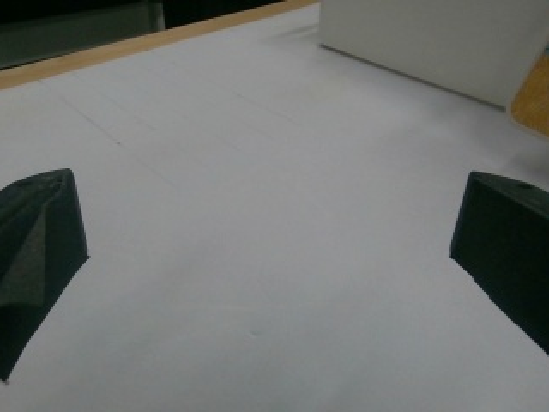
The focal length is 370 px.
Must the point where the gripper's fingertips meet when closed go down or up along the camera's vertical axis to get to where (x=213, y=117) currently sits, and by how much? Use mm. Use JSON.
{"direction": "up", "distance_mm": 69}

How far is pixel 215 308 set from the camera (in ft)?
0.578

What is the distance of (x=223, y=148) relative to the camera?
0.908ft

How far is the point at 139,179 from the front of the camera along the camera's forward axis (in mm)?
243

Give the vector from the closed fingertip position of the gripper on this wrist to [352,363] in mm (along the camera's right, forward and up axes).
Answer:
(35, 54, -72)

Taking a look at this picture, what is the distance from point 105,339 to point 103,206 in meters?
0.090

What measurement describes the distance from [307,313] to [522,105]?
0.204 meters

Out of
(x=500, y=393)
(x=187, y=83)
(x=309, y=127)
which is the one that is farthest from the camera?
(x=187, y=83)

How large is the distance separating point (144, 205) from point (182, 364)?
10.6 cm

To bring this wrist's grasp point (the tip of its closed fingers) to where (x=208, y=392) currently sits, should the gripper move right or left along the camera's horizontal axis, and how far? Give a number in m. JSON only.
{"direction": "left", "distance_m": 0.024}

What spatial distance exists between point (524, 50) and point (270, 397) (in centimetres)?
32.7

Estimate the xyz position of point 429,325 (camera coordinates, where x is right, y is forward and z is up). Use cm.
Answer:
(7.2, 17.8, -5.6)

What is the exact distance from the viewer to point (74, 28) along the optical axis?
153.7 centimetres

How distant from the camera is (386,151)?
0.287 metres

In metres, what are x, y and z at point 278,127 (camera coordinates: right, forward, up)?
(0.003, 0.304, 0.064)

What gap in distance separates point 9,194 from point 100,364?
0.372 ft

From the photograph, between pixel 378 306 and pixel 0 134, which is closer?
pixel 378 306

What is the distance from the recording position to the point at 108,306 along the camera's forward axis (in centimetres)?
17.2

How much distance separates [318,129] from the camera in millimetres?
305

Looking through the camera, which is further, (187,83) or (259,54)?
(259,54)

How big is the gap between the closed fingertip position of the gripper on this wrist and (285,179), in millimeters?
147

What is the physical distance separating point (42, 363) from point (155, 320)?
0.048m

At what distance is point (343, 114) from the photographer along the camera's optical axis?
1.072 ft

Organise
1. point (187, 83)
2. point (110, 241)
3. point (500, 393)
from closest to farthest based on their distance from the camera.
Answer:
point (500, 393) < point (110, 241) < point (187, 83)

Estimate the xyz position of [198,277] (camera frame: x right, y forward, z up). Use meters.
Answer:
(-0.039, 0.188, -0.036)

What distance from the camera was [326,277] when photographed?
195mm

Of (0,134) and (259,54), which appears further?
(259,54)
